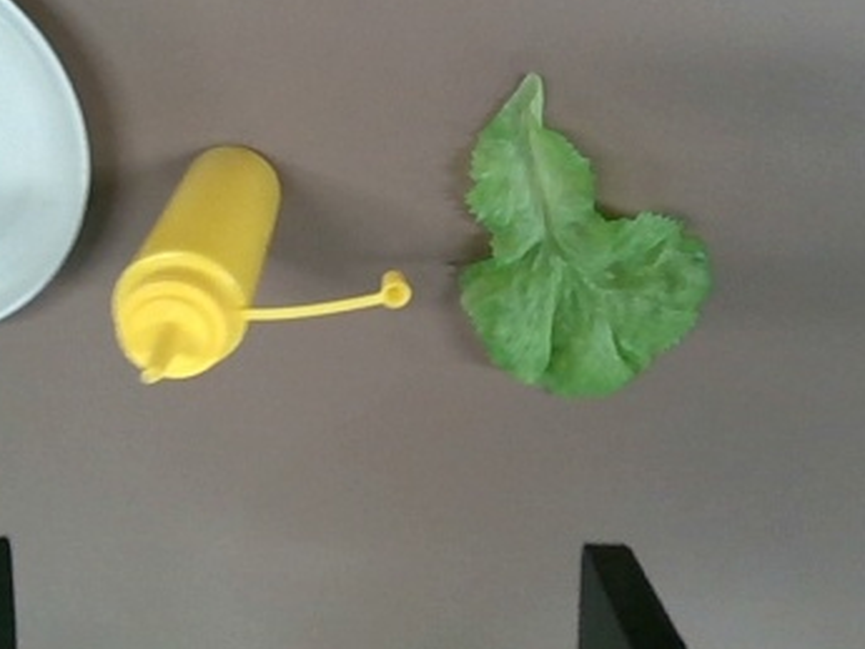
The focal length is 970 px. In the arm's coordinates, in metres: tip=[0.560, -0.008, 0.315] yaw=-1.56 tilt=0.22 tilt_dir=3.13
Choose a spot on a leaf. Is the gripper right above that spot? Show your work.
Leaf: at (577, 276)
Spot straight below the gripper: (341, 120)
Offset right in the picture ≈ 0.114 m
Offset up in the picture ≈ -0.076 m
Picture right, in the arm's axes = (cos(yaw), sin(yaw)) = (cos(-1.56), sin(-1.56)) = (0.011, -1.000)
Picture up, in the arm's axes = (-sin(yaw), cos(yaw)) = (1.000, 0.011)
Move = offset right · picture right + offset up · picture up = 0.114 · (0.011, -1.000) + (-0.076) · (1.000, 0.011) = (-0.075, -0.115) m
Goal = tip + move = (0.560, -0.008) + (-0.075, -0.115) = (0.485, -0.123) m
Length of the move = √((-0.075)² + (-0.115)²) = 0.137 m
Lined up (within 0.02 m)? 0.137 ≥ 0.02, so no
